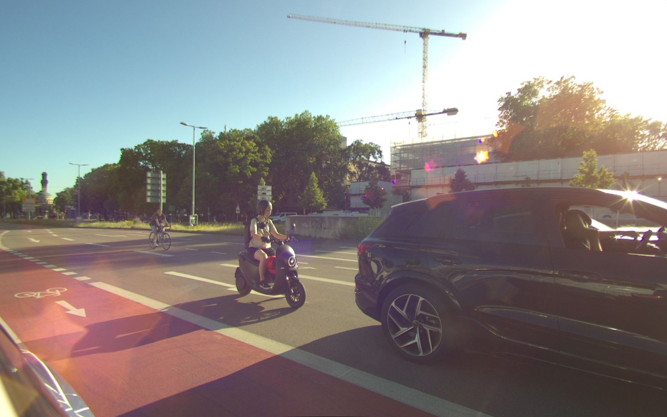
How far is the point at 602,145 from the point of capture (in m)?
45.4

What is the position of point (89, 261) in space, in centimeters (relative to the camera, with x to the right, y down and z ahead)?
(-766, 168, 1109)

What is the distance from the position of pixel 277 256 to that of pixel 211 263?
5054 mm

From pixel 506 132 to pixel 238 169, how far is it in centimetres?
4664

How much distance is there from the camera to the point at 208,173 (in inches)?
2490

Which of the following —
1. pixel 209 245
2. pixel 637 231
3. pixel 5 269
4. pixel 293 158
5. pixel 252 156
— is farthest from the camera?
pixel 293 158

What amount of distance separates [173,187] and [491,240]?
3284 inches

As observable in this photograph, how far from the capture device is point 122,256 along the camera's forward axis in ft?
40.2

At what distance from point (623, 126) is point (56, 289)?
60487 millimetres

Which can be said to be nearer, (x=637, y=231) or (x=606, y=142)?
(x=637, y=231)

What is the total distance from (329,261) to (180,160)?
243ft

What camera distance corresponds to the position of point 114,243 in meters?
17.9

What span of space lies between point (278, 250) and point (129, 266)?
6715 mm

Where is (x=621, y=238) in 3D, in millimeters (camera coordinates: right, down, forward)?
(3009, 314, 3561)

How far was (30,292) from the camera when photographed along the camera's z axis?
6.77 m

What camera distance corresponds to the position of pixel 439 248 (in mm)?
3230

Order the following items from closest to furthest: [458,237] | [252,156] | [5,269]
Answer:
[458,237] < [5,269] < [252,156]

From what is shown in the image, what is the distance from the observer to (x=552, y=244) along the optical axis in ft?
8.85

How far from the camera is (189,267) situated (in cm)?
948

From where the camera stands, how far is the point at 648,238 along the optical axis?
11.7 ft

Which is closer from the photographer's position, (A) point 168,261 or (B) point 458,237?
(B) point 458,237

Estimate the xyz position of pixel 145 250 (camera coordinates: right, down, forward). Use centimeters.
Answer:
(-763, 173, 1441)

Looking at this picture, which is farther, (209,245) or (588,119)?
(588,119)
